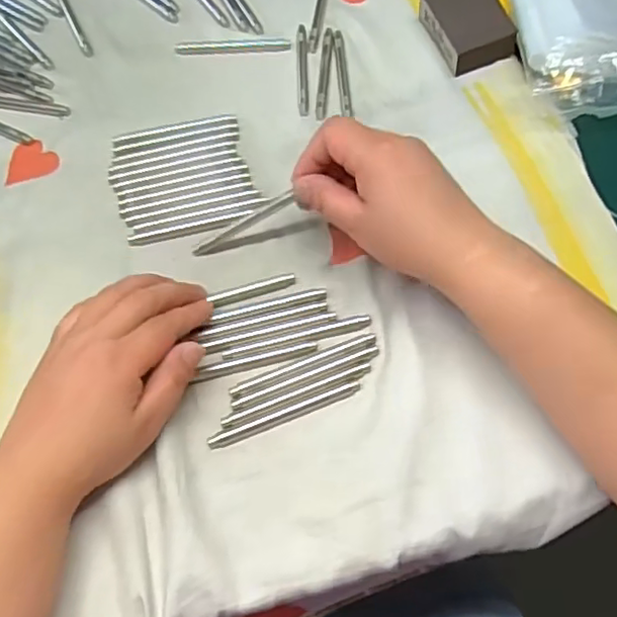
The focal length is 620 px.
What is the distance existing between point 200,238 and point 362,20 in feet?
0.798

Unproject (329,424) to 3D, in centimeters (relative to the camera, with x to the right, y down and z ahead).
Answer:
(1.2, 6.8, 36.5)

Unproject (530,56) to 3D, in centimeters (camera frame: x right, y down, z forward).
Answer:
(16.2, -18.4, 45.5)

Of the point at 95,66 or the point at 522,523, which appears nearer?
the point at 522,523

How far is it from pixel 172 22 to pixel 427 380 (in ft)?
1.236

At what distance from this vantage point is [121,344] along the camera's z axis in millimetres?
329

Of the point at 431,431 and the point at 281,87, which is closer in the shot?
the point at 431,431

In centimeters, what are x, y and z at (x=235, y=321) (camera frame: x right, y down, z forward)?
(-4.6, 0.8, 39.4)

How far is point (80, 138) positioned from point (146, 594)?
0.329 m

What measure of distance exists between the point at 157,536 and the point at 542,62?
40.5 centimetres

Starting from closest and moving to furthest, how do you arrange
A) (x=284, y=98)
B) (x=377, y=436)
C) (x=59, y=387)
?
(x=59, y=387)
(x=377, y=436)
(x=284, y=98)

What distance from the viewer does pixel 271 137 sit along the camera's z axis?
0.466 metres

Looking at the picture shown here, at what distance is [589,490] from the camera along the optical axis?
0.339m

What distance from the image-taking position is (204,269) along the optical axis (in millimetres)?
416

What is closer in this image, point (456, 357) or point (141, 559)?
point (141, 559)

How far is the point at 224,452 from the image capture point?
358 mm

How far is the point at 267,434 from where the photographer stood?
0.364 meters

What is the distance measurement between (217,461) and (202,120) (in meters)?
0.264

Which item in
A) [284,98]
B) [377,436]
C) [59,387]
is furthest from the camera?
[284,98]

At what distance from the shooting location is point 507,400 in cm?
36.2

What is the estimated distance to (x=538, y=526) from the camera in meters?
0.345

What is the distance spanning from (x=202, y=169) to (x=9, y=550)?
10.93 inches

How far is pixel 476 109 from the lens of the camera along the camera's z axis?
469 mm
